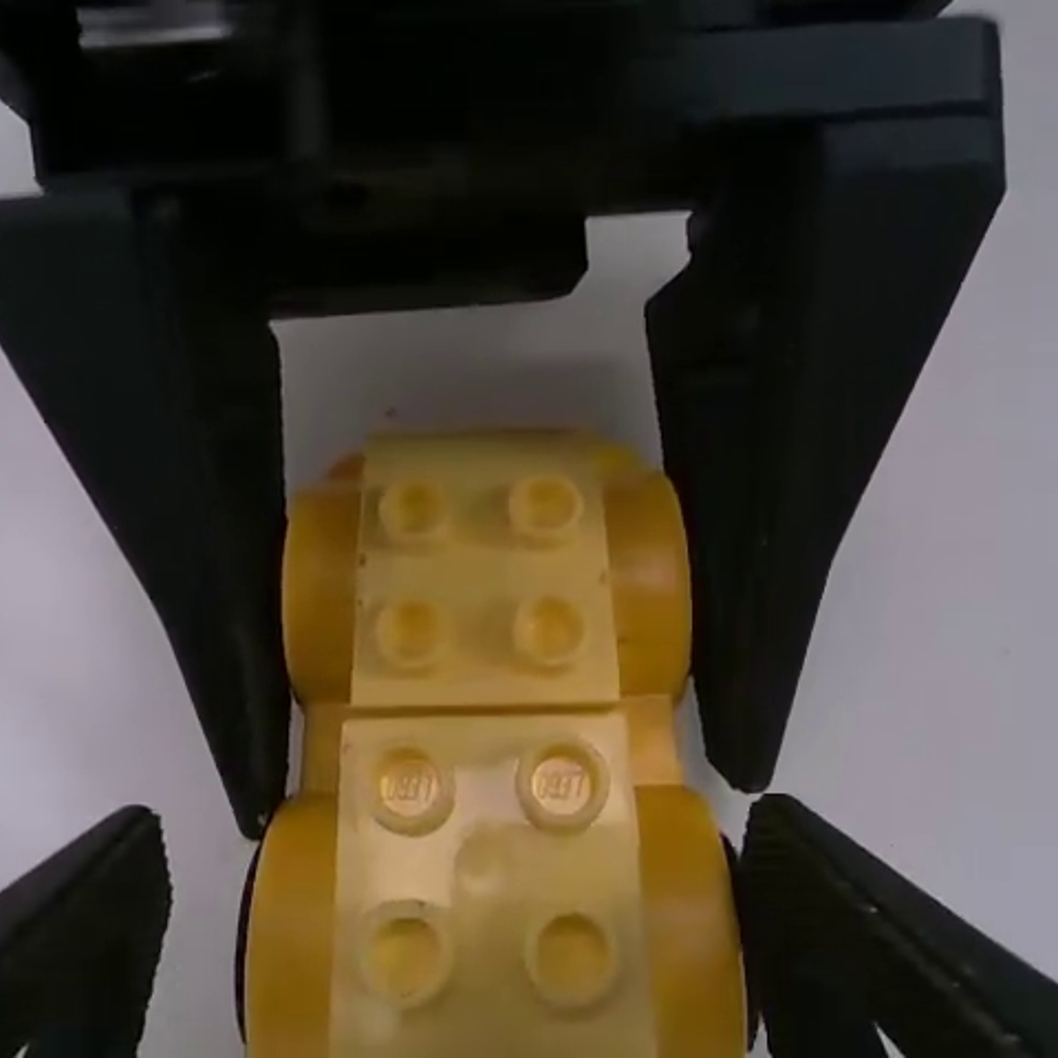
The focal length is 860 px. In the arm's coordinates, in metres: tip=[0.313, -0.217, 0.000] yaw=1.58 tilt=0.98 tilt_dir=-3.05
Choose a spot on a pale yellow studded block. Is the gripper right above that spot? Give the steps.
Pale yellow studded block: at (483, 600)
Going straight down, the gripper lands at: (455, 849)
Offset right in the picture ≈ 0.004 m
Offset up in the picture ≈ 0.028 m
Picture right, in the arm's axes = (cos(yaw), sin(yaw)) = (cos(1.58), sin(1.58)) = (-0.009, 1.000)
Picture up, in the arm's axes = (-sin(yaw), cos(yaw)) = (-1.000, -0.009)
Move = offset right × picture right + offset up × picture up = 0.004 × (-0.009, 1.000) + 0.028 × (-1.000, -0.009) = (-0.028, 0.004) m
Goal = tip + move = (0.313, -0.217) + (-0.028, 0.004) = (0.285, -0.213) m
Length of the move = √((-0.028)² + 0.004²) = 0.028 m
Lined up (within 0.02 m)? 0.028 ≥ 0.02, so no
